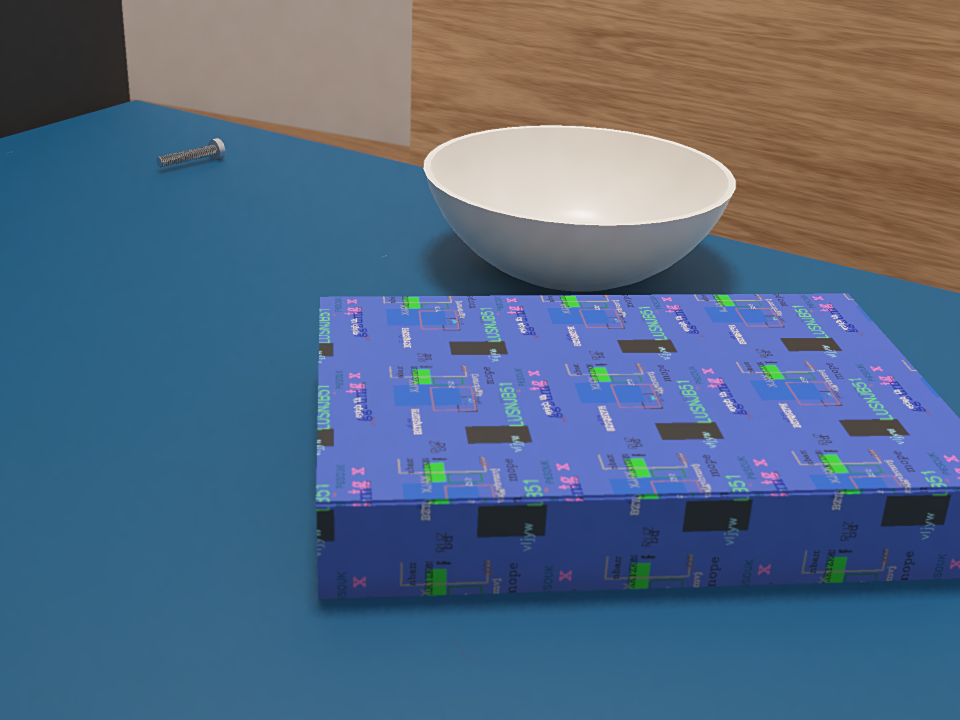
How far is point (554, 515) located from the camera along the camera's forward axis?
1.170 ft

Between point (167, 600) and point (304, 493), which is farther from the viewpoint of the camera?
point (304, 493)

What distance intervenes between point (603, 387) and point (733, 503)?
0.07 meters

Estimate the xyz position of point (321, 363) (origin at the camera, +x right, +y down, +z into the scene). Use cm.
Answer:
(-5.2, 0.1, 42.1)

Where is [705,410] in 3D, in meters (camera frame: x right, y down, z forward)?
(0.071, 0.016, 0.403)

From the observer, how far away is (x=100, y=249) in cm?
58.5

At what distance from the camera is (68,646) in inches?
13.34

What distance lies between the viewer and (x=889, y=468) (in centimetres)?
37.5

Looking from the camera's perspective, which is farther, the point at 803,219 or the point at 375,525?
the point at 803,219

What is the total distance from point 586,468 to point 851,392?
105 millimetres

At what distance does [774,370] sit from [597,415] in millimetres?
72

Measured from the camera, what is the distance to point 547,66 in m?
1.02

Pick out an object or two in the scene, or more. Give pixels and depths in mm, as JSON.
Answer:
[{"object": "book", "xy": [624, 446], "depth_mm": 381}]

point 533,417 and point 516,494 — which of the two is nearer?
point 516,494

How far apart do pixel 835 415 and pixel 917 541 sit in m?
0.05

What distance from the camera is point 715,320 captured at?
0.46m

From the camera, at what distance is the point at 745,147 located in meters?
0.96

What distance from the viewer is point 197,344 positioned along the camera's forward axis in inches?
19.77
